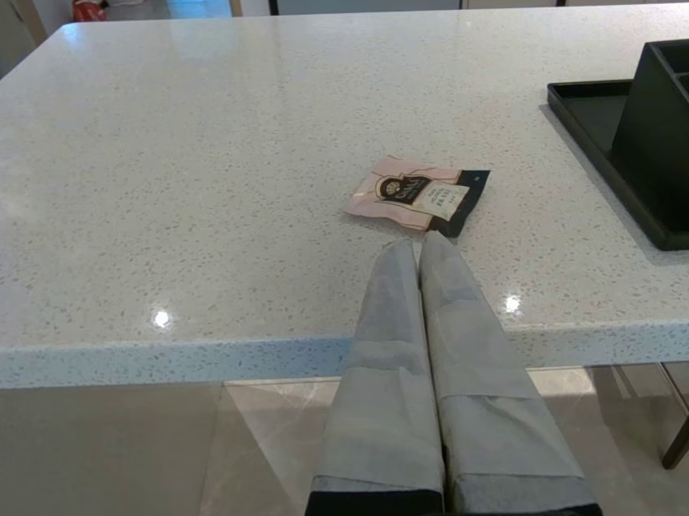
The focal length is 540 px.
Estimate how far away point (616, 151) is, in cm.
43.2
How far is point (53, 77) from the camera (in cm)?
58.5
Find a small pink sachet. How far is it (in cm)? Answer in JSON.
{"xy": [416, 194], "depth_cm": 40.4}
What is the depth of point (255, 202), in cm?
41.0
